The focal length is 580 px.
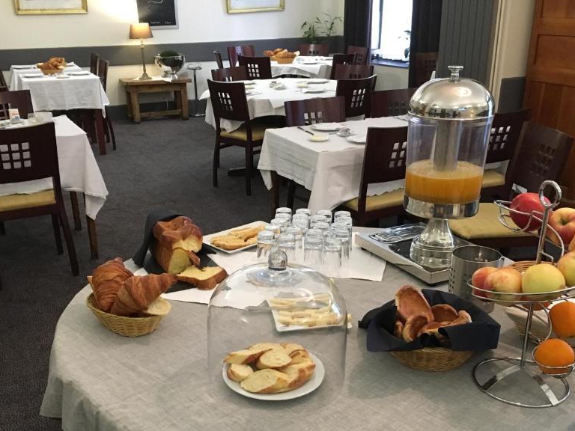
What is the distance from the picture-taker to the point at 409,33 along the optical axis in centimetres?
682

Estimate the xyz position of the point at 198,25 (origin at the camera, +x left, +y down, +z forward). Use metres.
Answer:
(1.11, -2.39, 7.26)

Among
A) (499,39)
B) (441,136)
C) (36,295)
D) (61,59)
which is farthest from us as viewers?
(61,59)

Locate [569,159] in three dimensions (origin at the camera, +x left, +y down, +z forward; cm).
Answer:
(-169, -33, 350)

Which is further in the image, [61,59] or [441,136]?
[61,59]

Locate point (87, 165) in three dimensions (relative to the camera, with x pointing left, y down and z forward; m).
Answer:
(1.03, -0.26, 2.97)

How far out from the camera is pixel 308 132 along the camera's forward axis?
9.71ft

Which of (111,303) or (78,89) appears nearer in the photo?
(111,303)

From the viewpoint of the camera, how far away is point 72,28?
263 inches

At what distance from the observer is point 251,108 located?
13.5ft

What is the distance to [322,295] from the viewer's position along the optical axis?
3.83 feet

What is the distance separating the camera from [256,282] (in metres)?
1.17

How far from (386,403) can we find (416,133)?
78cm

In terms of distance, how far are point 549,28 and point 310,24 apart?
477cm

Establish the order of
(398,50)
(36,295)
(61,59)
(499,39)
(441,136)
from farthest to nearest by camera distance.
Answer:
(398,50) > (61,59) > (499,39) > (36,295) > (441,136)

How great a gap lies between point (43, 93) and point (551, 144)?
4.14 metres

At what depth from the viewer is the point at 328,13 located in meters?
7.80

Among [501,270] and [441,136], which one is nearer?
[501,270]

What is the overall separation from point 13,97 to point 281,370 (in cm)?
316

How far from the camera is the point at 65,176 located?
296 cm

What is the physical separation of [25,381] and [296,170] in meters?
1.48

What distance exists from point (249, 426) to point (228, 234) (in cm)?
78

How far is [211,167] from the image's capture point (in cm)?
489
